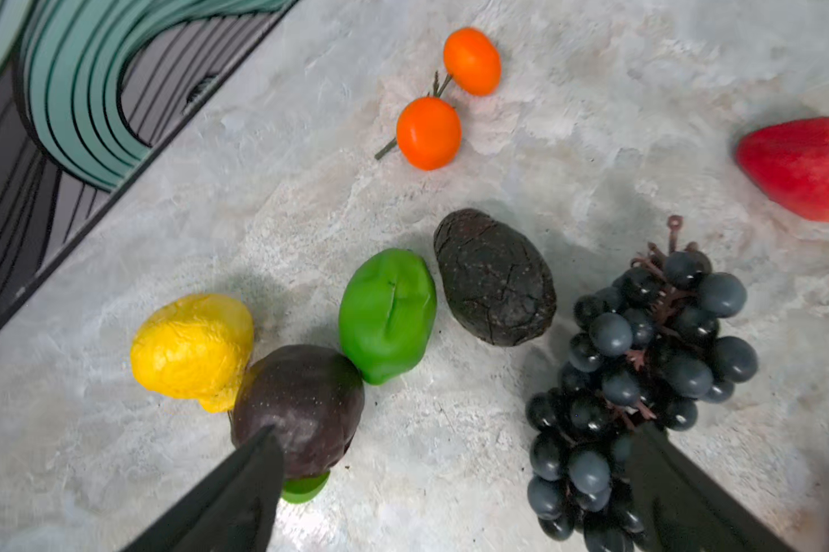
For alignment with the crinkly small lemon located at (192, 346), is a left correction of the hand required? Yes or no?

yes

In the direction the gripper is pointing, how far off is the rough cracked avocado located at (494, 278) in metres?

0.092 m

Compared with the jaws, is the rough cracked avocado located at (494, 278) on the left or the right?

right

